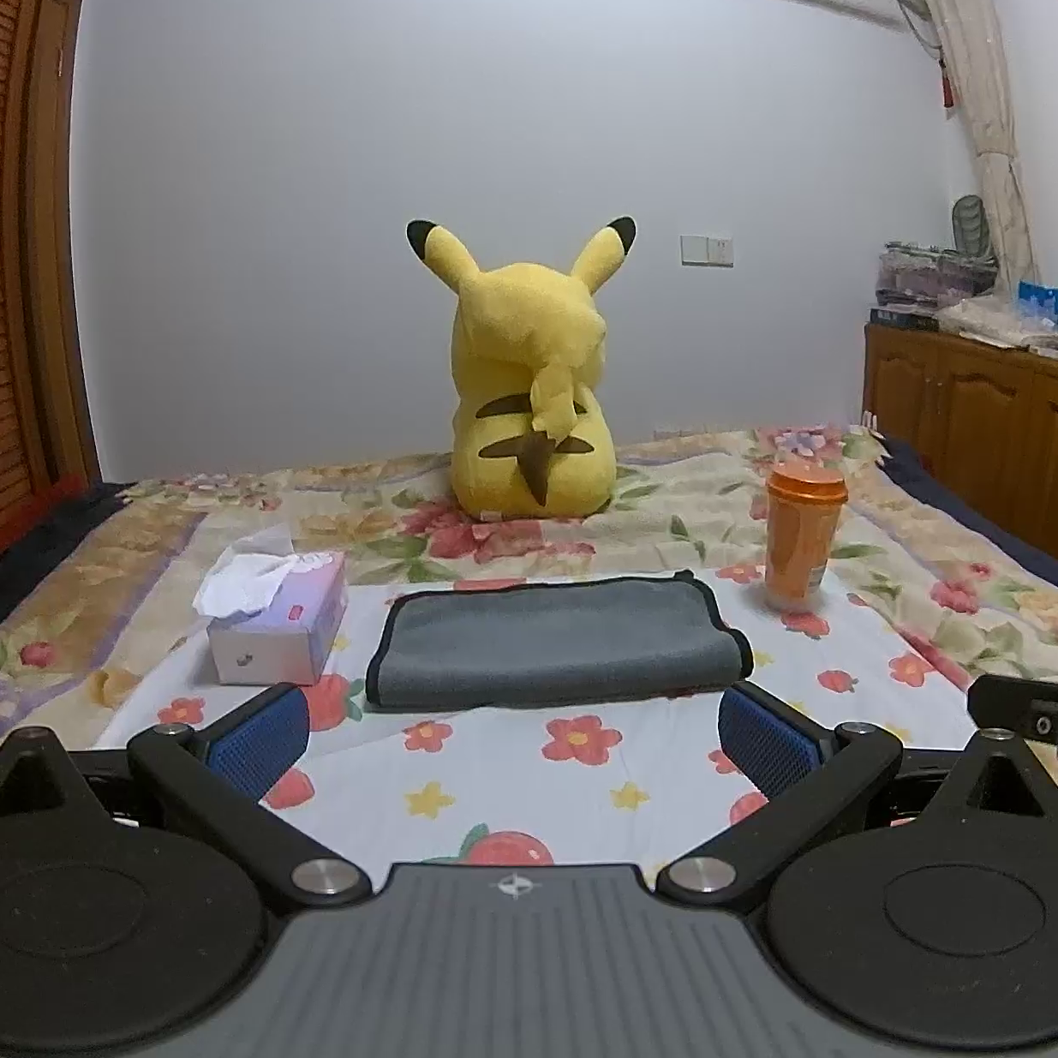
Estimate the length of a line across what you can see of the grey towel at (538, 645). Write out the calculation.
True size ≈ 30.1 cm
Opposite edges: (372, 658), (736, 631)
Size in pixels = √((736 - 372)² + (658 - 631)²) = 365 px
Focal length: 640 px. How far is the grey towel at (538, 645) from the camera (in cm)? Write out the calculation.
Depth = focal length × true size / size in pixels = 640 × 30.1 / 365 = 52.8 cm
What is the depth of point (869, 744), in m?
0.086
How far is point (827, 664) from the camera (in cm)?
49.9
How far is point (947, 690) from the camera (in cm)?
43.8
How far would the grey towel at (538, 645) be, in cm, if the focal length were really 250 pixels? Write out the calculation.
Depth = focal length × true size / size in pixels = 250 × 30.1 / 365 = 20.6 cm
